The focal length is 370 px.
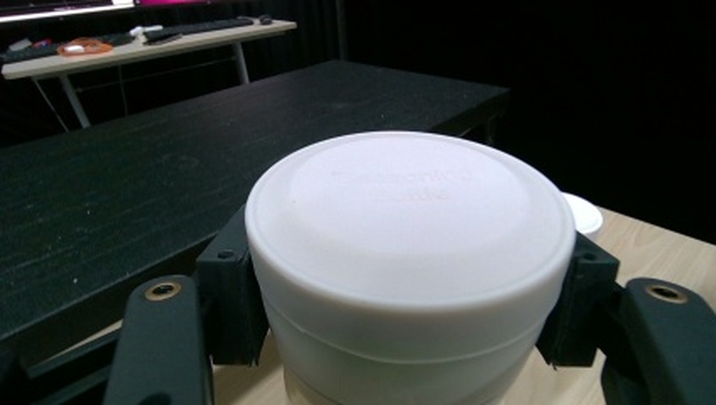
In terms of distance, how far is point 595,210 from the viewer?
302 millimetres

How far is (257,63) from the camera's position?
7.188ft

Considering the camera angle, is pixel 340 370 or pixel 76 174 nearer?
pixel 340 370

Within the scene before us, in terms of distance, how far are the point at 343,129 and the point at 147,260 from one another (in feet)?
0.474

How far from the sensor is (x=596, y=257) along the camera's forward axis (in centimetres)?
7.3

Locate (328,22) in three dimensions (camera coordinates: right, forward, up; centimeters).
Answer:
(-19.7, 242.5, 119.8)

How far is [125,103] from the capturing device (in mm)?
1680

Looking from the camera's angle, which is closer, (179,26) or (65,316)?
(65,316)

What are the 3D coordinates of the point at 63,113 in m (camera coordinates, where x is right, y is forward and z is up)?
(-1.361, 1.678, 0.412)

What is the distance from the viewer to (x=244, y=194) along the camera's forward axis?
0.590 feet

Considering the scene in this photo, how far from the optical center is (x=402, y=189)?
0.247 ft

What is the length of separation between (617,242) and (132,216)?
531 millimetres

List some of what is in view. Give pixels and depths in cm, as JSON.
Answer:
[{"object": "jar", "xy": [409, 253], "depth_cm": 6.1}]

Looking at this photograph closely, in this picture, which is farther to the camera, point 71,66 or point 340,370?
point 71,66

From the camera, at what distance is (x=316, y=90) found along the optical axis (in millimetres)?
323

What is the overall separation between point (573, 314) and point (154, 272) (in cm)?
14.0

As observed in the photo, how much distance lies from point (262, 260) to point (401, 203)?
2.8 cm

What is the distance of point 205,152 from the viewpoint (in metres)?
0.226
